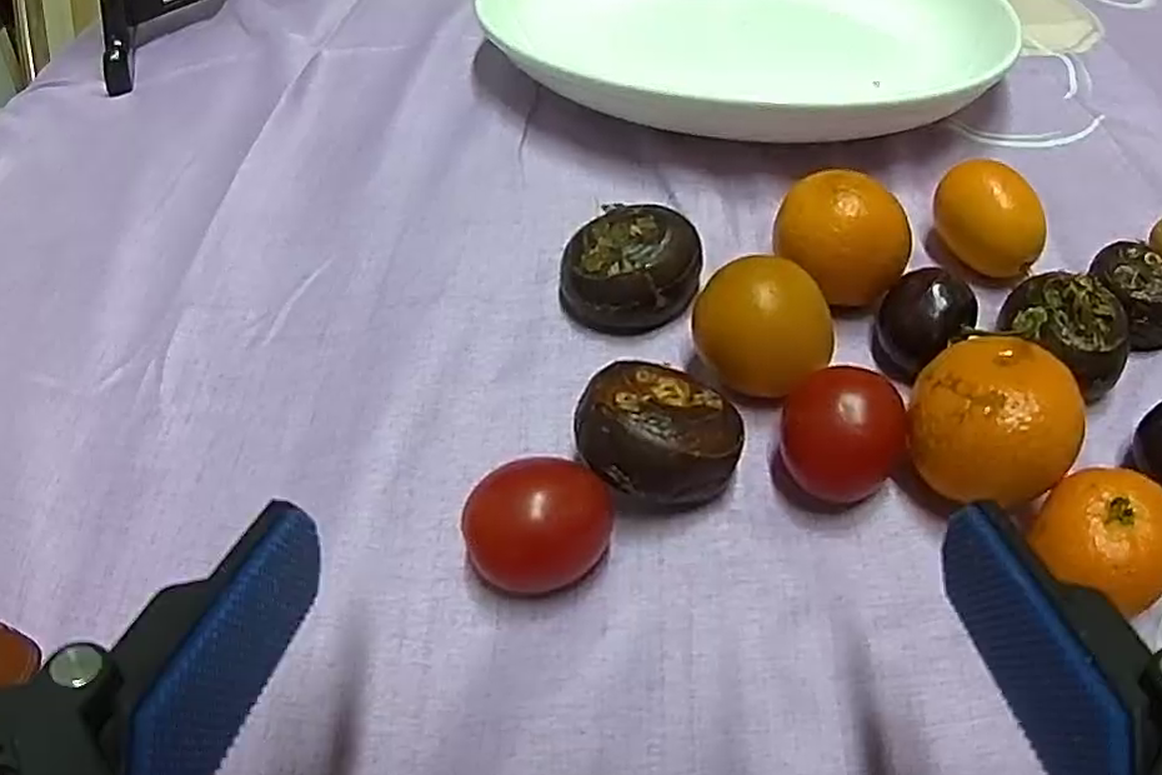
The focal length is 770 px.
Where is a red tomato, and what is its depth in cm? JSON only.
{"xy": [535, 523], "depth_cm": 15.1}
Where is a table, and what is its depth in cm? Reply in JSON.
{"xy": [153, 269], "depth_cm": 25.0}
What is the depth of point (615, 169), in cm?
28.1
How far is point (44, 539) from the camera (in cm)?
16.4
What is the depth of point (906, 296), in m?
0.201
